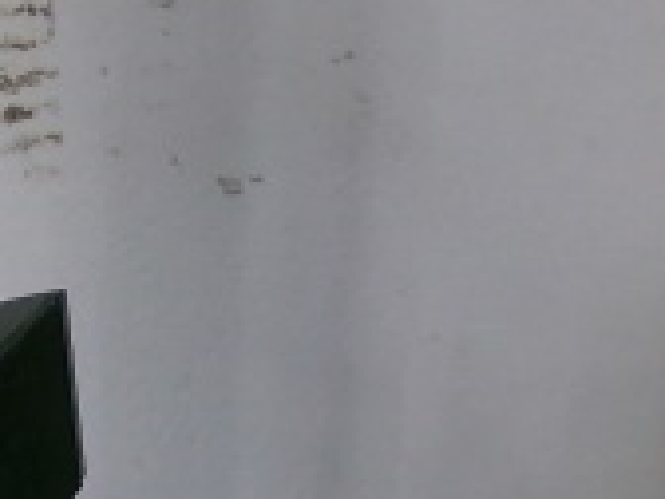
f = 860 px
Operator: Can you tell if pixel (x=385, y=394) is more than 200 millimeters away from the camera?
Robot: yes
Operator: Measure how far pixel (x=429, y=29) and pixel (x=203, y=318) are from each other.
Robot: Taking depth into account, pixel (x=429, y=29) and pixel (x=203, y=318) are 129 millimeters apart.
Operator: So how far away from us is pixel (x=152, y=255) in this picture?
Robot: In this image, the depth of pixel (x=152, y=255) is roughly 315 millimeters.
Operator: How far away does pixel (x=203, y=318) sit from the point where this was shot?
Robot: The camera's distance to pixel (x=203, y=318) comes out to 317 millimeters.
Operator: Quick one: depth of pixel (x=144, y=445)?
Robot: The camera is separated from pixel (x=144, y=445) by 327 millimeters.
